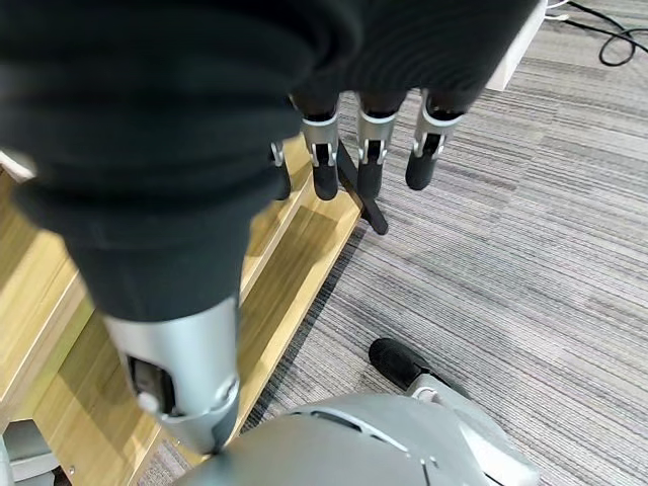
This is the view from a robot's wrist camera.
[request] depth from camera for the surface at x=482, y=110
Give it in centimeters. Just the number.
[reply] 61.8
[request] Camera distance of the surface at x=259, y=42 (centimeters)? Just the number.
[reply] 4.1
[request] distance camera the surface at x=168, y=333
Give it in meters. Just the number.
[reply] 0.056
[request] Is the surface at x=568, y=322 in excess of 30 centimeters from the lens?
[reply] yes
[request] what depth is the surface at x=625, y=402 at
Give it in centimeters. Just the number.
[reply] 43.4
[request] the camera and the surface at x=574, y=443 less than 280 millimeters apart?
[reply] no
